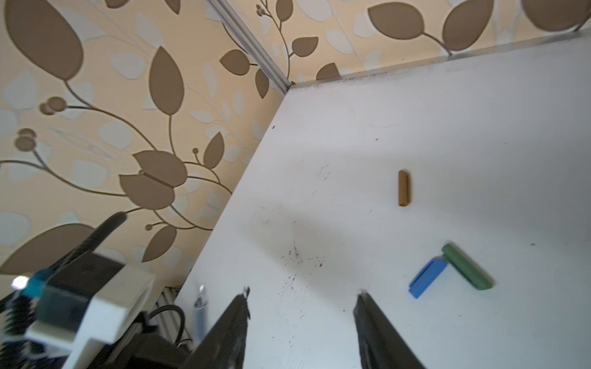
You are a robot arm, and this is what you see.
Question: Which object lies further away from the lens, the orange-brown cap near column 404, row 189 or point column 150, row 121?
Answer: Out of the orange-brown cap near column 404, row 189 and point column 150, row 121, the one further from the camera is point column 150, row 121.

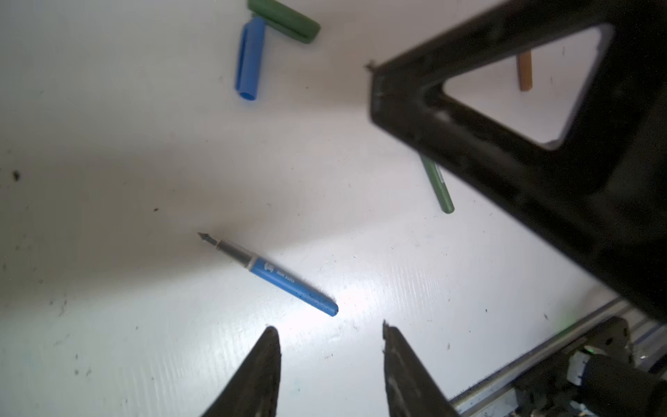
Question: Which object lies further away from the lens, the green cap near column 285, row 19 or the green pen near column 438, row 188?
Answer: Out of the green cap near column 285, row 19 and the green pen near column 438, row 188, the one further from the camera is the green pen.

